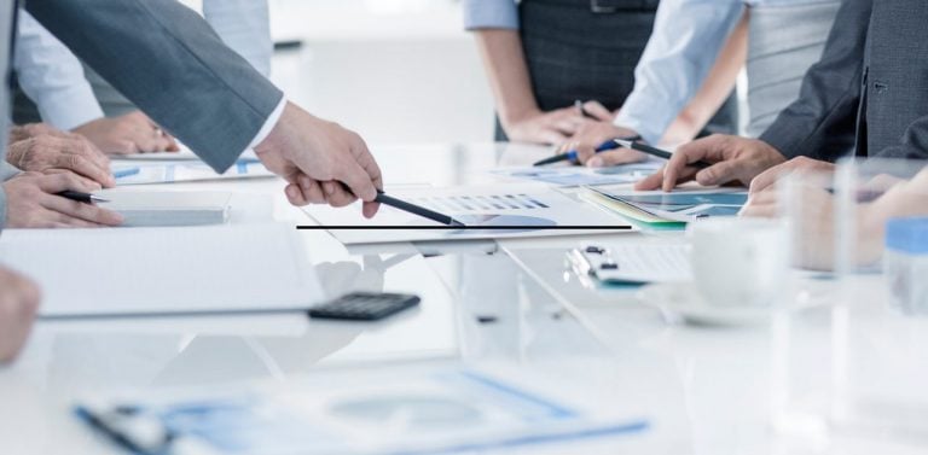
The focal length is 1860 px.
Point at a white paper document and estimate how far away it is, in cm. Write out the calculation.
Position in the image: (471, 214)
Endpoints: (314, 219), (626, 223)
Span in pixels = √((626 − 314)² + (223 − 219)²) = 312 px
Physical span ≈ 30.8 cm
Depth = focal length × physical span / span in pixels = 1860 × 30.8 / 312 = 183.6 cm
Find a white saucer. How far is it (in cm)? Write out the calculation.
Position in the image: (699, 307)
Endpoints: (638, 292), (769, 321)
Span in pixels = √((769 − 638)² + (321 − 292)²) = 134 px
Physical span ≈ 9.8 cm
Depth = focal length × physical span / span in pixels = 1860 × 9.8 / 134 = 136.0 cm
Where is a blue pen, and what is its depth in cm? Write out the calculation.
Position in the image: (574, 152)
Endpoints: (532, 164), (641, 138)
Span in pixels = √((641 − 532)² + (164 − 138)²) = 112 px
Physical span ≈ 14.4 cm
Depth = focal length × physical span / span in pixels = 1860 × 14.4 / 112 = 239.1 cm
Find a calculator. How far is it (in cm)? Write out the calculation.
Position in the image: (364, 305)
Endpoints: (308, 311), (419, 301)
Span in pixels = √((419 − 308)² + (311 − 301)²) = 111 px
Physical span ≈ 8.5 cm
Depth = focal length × physical span / span in pixels = 1860 × 8.5 / 111 = 142.4 cm
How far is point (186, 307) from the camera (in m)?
1.419
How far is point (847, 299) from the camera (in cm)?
135.9
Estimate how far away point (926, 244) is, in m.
1.355
